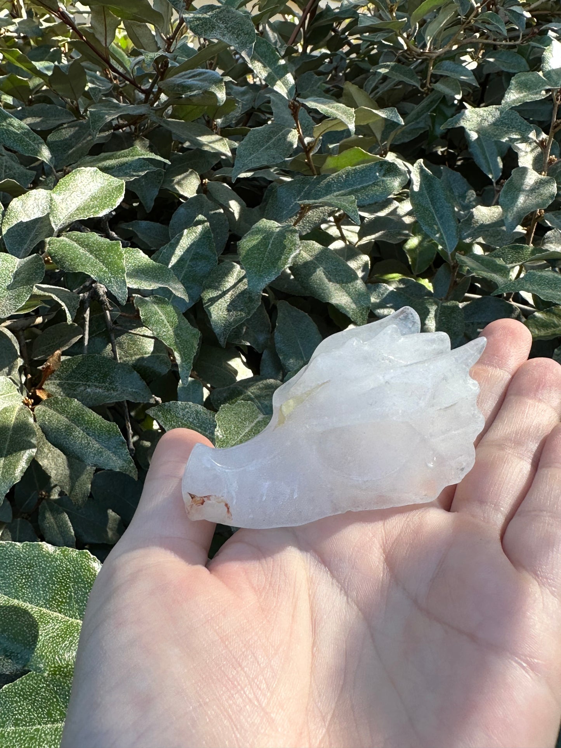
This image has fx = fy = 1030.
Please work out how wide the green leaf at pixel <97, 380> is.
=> 2.1 cm
